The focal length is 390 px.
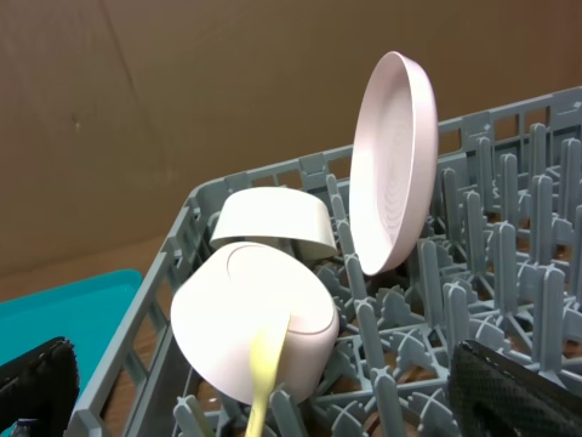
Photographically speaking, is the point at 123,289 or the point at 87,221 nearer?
the point at 123,289

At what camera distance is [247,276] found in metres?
0.256

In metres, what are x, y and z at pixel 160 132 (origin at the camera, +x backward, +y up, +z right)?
(-0.577, 0.128, -0.196)

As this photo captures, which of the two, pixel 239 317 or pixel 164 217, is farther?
pixel 164 217

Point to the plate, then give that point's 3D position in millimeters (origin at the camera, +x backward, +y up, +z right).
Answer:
(393,158), at (-363, 54, 92)

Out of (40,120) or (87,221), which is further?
(87,221)

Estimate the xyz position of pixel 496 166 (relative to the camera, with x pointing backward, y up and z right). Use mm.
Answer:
(-467, 59, 234)

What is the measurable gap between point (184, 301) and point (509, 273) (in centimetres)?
22.7

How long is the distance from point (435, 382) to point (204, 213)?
31.1 centimetres

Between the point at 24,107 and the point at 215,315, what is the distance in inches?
20.18

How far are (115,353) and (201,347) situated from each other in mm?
58

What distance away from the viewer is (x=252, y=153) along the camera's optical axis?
0.604 meters

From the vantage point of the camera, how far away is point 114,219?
24.84 inches

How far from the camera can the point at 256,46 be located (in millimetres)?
538

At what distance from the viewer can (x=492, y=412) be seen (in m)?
0.082

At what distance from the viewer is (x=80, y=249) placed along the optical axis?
0.650 metres

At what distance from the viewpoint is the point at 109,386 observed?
8.87 inches

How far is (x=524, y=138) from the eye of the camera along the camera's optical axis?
1.498 feet
